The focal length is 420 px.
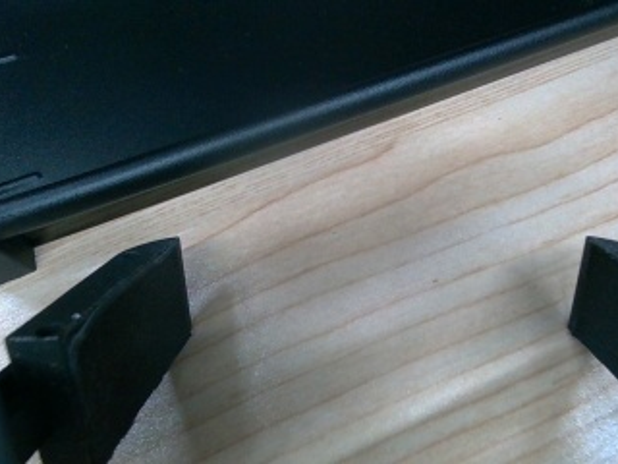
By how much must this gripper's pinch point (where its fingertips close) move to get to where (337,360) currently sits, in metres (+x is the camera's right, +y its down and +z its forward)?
(-0.009, 0.030, 0.009)

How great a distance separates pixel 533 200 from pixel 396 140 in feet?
0.169

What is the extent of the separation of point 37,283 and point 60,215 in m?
0.028

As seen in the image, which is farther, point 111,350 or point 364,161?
point 364,161

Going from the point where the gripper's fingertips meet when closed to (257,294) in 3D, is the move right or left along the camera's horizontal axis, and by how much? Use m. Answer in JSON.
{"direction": "left", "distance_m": 0.033}

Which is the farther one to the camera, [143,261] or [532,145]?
[532,145]

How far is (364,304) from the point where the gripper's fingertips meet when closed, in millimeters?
21

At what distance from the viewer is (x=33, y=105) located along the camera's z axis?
13.8cm

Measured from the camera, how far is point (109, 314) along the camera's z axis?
0.075m

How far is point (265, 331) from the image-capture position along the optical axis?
0.126 metres

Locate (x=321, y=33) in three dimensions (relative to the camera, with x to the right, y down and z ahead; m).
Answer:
(0.004, -0.066, 0.140)

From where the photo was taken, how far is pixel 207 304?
0.131 meters

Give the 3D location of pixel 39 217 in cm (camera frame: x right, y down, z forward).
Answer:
(-7.7, -0.4, 12.5)

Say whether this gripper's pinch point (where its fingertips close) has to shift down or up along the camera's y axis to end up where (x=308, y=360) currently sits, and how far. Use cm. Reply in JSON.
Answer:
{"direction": "down", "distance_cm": 3.0}

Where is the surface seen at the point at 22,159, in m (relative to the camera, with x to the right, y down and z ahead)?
(-0.085, -0.021, 0.130)

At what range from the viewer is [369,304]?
12.8 centimetres

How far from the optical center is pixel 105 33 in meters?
0.148

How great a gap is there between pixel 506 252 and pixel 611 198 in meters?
0.043

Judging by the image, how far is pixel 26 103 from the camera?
138mm

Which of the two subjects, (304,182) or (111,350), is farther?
(304,182)

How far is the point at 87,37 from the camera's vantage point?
0.485ft

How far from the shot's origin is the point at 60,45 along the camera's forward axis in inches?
5.80

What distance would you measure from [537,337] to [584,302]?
35mm

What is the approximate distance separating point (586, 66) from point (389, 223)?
0.341ft

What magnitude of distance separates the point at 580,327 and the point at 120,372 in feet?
0.322
